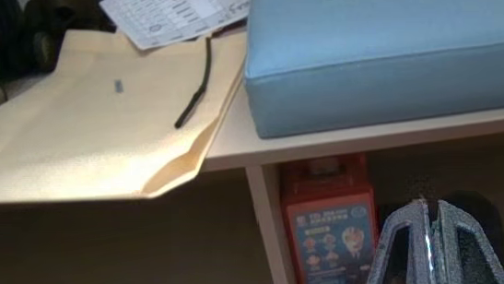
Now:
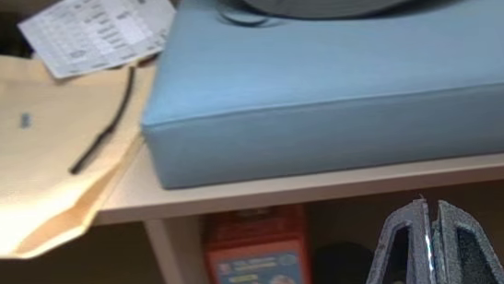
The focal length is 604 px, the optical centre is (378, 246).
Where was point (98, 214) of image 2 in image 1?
[204, 161]
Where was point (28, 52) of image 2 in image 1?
[110, 27]
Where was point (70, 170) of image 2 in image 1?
[174, 124]
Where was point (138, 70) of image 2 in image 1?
[213, 40]
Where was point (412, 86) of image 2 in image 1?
[486, 38]
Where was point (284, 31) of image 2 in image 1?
out of view
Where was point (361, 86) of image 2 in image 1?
[440, 39]
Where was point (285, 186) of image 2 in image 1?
[370, 134]
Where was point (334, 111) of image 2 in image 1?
[417, 62]
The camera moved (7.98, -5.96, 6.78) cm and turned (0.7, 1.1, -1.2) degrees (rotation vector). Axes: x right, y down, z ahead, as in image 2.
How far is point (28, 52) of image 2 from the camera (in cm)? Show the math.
In image 1: (110, 27)
Lens distortion: small
Corrected for the turn = (110, 27) rotated by (-0.7, -1.1, 1.2) degrees = (102, 28)
Shift in x = 102 − 28 = 74 px
Pixels from centre = 102 − 378 = -276 px
Depth = (focal length × move right − pixels from centre × move ahead) ÷ shift = (604 × 7.98 − (-276) × 6.78) ÷ 74 = (4819.92 − (-1871.28)) ÷ 74 = 6691.2 ÷ 74 = 90.4 cm
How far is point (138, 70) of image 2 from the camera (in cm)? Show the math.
In image 1: (213, 40)
Lens distortion: small
Corrected for the turn = (213, 40) rotated by (-0.7, -1.1, 1.2) degrees = (205, 44)
Shift in x = 205 − 138 = 67 px
Pixels from centre = 205 − 378 = -173 px
Depth = (focal length × move right − pixels from centre × move ahead) ÷ shift = (604 × 7.98 − (-173) × 6.78) ÷ 67 = (4819.92 − (-1172.94)) ÷ 67 = 5992.86 ÷ 67 = 89.4 cm
